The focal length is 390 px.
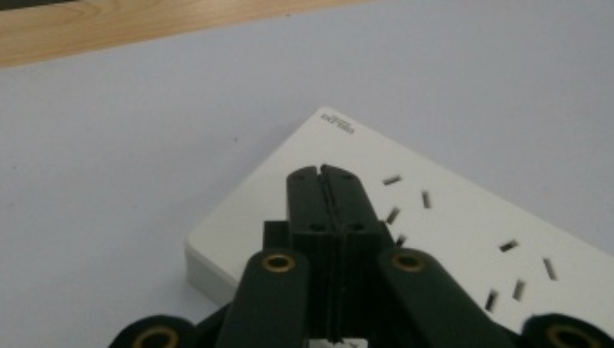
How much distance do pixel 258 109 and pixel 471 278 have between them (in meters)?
0.122

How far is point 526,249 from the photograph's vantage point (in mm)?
136

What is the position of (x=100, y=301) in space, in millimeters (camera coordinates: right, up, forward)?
(-68, -42, 125)

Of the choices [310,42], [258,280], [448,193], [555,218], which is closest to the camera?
[258,280]

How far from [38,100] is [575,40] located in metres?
0.343

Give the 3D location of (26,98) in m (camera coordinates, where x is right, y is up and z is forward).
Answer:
(-0.133, 0.036, 0.176)

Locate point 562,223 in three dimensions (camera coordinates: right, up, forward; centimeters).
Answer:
(11.2, -2.2, 18.0)

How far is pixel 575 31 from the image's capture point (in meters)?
0.303

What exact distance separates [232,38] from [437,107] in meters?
0.123

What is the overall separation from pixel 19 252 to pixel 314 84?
0.509ft

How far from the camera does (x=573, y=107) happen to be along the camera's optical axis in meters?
0.239

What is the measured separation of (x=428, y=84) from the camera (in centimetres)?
23.2

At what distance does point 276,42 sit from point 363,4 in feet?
0.274

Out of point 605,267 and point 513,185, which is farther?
point 513,185

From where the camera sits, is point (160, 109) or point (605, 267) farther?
point (160, 109)

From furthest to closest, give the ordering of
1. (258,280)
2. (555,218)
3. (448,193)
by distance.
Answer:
(555,218), (448,193), (258,280)

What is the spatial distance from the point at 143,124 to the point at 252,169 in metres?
0.057

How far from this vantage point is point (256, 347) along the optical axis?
0.050 m

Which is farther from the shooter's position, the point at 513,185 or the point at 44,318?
the point at 513,185

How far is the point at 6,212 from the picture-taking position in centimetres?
13.9

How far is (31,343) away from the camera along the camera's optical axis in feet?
0.372

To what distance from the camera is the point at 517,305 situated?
0.400ft

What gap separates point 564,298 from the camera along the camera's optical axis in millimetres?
127
